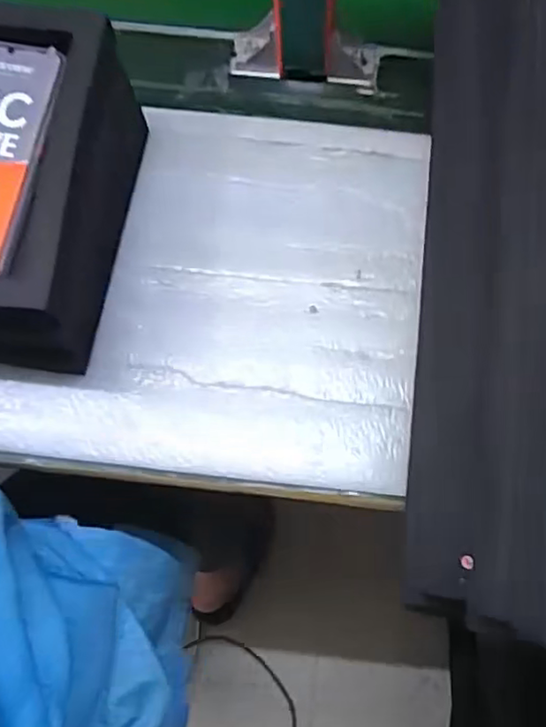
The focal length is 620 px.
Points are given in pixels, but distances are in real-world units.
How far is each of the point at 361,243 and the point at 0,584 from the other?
35.5cm

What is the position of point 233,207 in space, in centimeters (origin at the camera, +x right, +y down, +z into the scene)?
(-2.8, -12.0, 52.6)

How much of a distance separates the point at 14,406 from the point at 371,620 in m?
0.776

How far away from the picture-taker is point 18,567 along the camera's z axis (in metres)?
0.411

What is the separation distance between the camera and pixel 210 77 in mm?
578

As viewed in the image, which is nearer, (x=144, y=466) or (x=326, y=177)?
(x=144, y=466)

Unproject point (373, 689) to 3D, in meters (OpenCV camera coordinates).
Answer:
(0.181, 0.583, 1.013)

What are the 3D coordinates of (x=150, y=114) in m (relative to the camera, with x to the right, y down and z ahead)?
(-0.098, -0.202, 0.564)

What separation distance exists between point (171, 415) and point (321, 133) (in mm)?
269

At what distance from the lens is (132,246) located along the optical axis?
1.724ft

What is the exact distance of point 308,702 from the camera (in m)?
1.011

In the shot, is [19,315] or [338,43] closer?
[19,315]

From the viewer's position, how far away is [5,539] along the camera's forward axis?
0.413m

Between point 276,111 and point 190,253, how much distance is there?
14.8 centimetres

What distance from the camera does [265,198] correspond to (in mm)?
528

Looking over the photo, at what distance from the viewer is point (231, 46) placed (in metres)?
0.594

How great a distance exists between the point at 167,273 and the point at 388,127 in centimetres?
22.1

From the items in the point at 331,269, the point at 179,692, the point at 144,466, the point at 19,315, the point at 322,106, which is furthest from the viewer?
the point at 179,692

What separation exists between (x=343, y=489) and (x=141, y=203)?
0.936 ft

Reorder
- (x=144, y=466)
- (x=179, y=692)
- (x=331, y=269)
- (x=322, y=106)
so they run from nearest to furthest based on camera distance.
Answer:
(x=144, y=466) < (x=331, y=269) < (x=322, y=106) < (x=179, y=692)

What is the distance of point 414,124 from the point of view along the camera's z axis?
537 mm

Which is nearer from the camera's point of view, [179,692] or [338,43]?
[338,43]

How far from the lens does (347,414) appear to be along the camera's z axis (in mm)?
463
